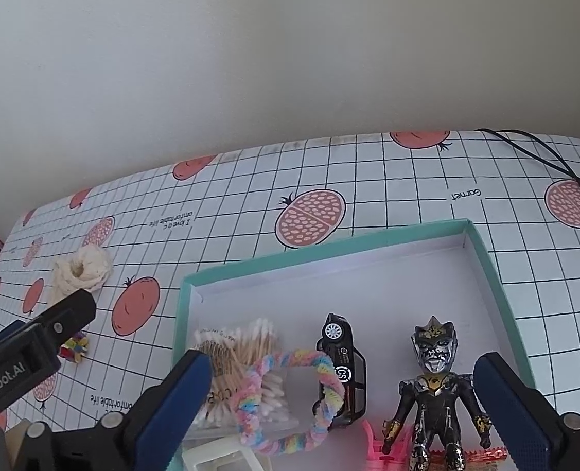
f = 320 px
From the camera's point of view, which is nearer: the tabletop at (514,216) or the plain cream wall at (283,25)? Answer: the tabletop
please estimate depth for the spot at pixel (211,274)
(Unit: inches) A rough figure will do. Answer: roughly 10 in
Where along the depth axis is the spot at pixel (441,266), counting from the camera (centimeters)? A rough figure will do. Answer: roughly 21 cm
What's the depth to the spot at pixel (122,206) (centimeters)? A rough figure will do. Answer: roughly 42 cm
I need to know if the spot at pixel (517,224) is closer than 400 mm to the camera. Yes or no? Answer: yes
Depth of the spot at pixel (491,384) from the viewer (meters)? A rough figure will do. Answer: roughly 0.08 m
